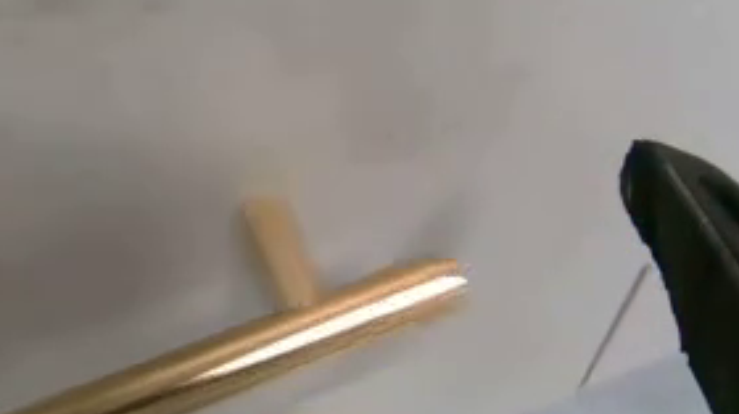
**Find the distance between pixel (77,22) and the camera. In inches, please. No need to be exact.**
It's roughly 6in from the lens.

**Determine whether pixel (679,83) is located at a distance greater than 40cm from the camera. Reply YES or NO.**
NO

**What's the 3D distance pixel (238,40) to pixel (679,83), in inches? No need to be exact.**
About 5in apart.

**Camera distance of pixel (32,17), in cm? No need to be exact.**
Its depth is about 15cm.

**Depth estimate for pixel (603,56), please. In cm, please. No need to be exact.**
23cm from the camera.

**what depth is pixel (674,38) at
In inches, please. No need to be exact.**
10in.

